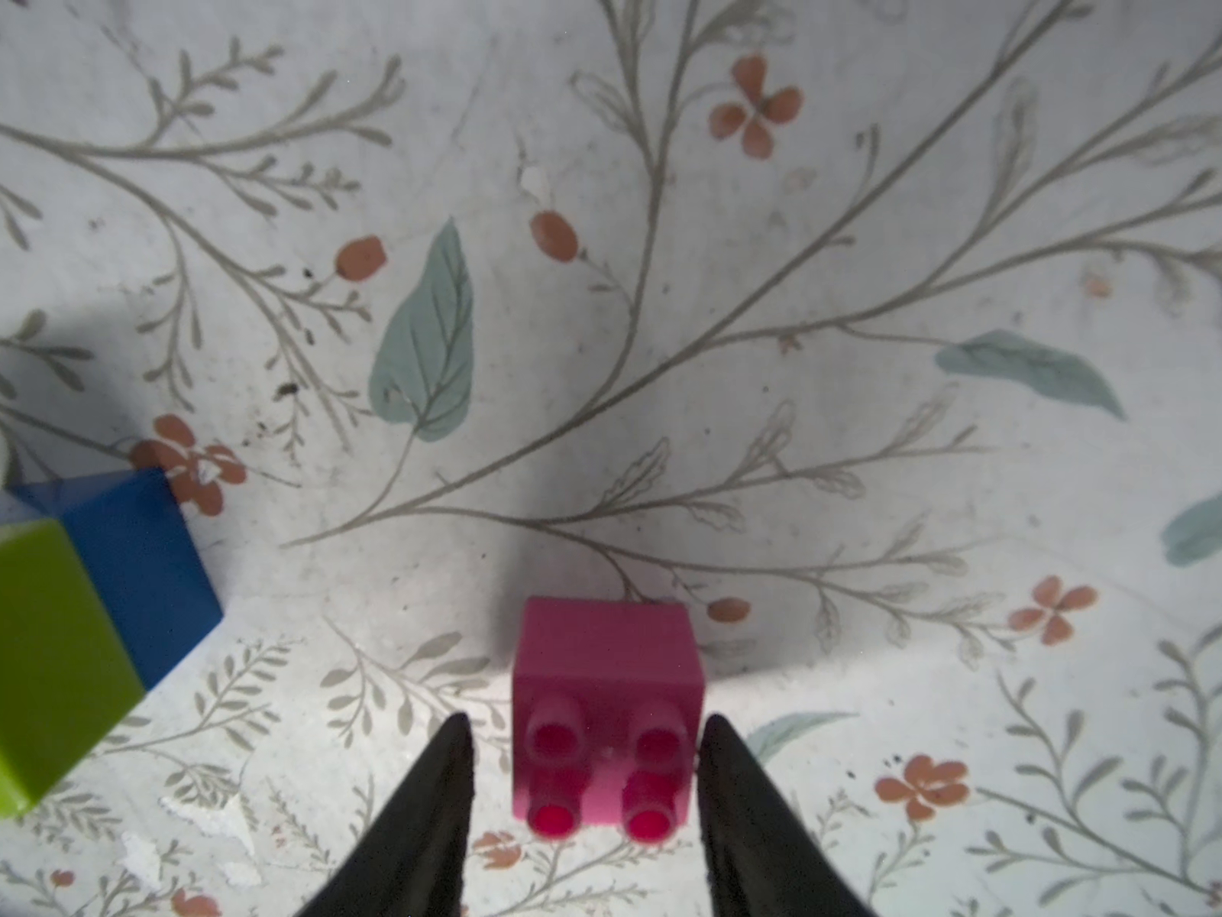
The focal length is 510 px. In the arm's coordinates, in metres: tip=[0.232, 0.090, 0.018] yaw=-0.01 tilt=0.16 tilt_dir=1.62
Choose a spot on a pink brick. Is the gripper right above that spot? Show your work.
Pink brick: pixel (607, 675)
Where the gripper would land: (596, 742)
Offset right in the picture ≈ 0.002 m
Offset up in the picture ≈ 0.019 m
Picture right, in the arm's axes = (cos(yaw), sin(yaw)) = (cos(-0.01), sin(-0.01)) = (1.000, -0.010)
Picture up, in the arm's axes = (-sin(yaw), cos(yaw)) = (0.010, 1.000)
Move = offset right · picture right + offset up · picture up = 0.002 · (1.000, -0.010) + 0.019 · (0.010, 1.000) = (0.002, 0.019) m
New position = tip + move = (0.232, 0.090) + (0.002, 0.019) = (0.234, 0.109) m
Distance to move = √(0.002² + 0.019²) = 0.019 m
Lined up (within 0.02 m)? 0.019 < 0.02, so yes
